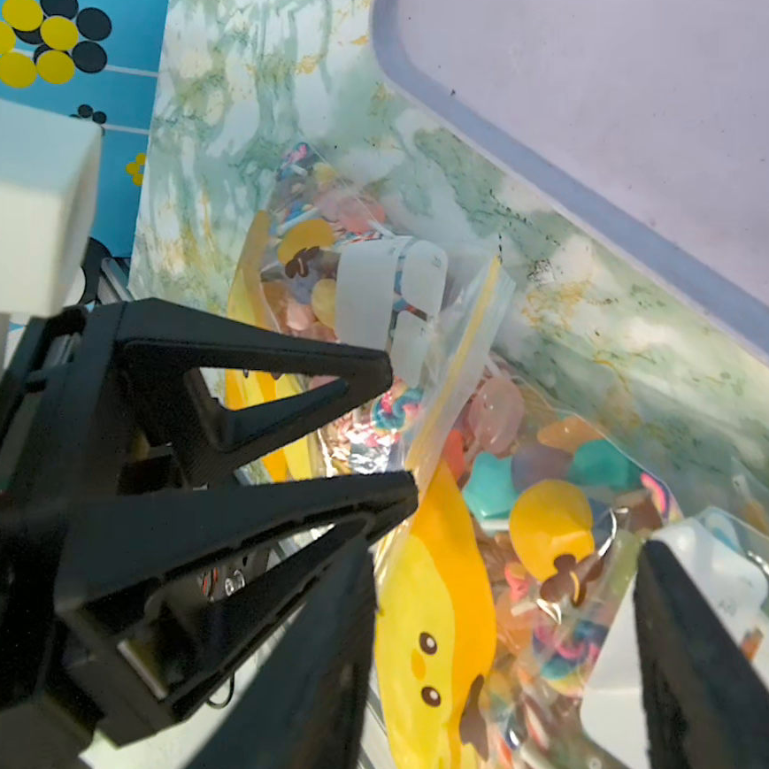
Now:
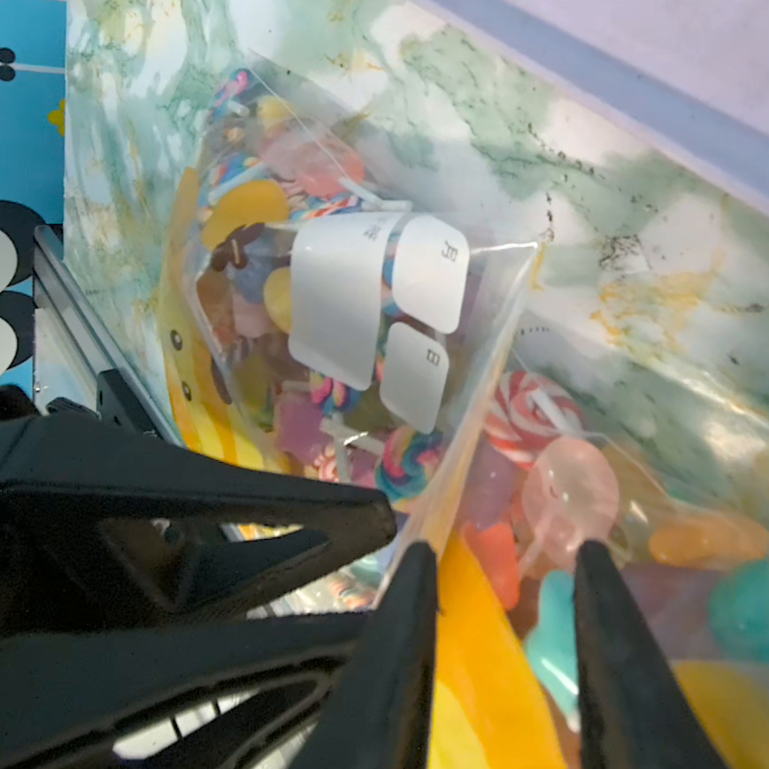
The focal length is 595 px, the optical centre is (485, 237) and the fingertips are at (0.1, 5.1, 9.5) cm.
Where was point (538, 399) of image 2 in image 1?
[487, 362]
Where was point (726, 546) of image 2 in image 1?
[578, 432]
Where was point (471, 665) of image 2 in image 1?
[429, 511]
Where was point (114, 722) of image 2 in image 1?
[240, 542]
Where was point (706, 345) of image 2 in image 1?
[583, 325]
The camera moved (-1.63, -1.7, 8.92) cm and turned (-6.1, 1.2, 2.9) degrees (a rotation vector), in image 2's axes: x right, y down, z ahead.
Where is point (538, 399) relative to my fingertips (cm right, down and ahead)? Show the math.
Match in image 1: (487, 362)
Lens distortion: small
Without the rotation = (487, 362) rotated by (6.1, -1.2, -2.9) degrees = (479, 297)
Shift in y = 297 - 399 = -102 px
Pixels from centre = 297 - 237 = 60 px
Depth = (focal length · move down - pixels from centre · move ahead) / shift = (595 · (-1.7) - 60 · 8.92) / (-102) = (-1011.5 - 535.2) / (-102) = -1546.7 / (-102) = 15.2 cm
Right of the camera ≈ 1.3 cm
Down from the camera ≈ 3.8 cm
From the fingertips = (right, down, depth) - fingertips = (1.3, 3.8, 15.2) - (0.1, 5.1, 9.5) = (1.2, -1.3, 5.7) cm
Between the fingers? no
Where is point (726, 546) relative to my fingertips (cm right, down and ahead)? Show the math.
Match in image 1: (578, 432)
Lens distortion: small
Without the rotation = (578, 432) rotated by (6.1, -1.2, -2.9) degrees = (571, 359)
Shift in y = 359 - 546 = -187 px
Pixels from centre = 359 - 237 = 122 px
Depth = (focal length · move down - pixels from centre · move ahead) / shift = (595 · (-1.7) - 122 · 8.92) / (-187) = (-1011.5 - 1088.24) / (-187) = -2099.74 / (-187) = 11.2 cm
Right of the camera ≈ 4.5 cm
Down from the camera ≈ 5.4 cm
From the fingertips = (right, down, depth) - fingertips = (4.5, 5.4, 11.2) - (0.1, 5.1, 9.5) = (4.4, 0.3, 1.7) cm
Between the fingers? maybe
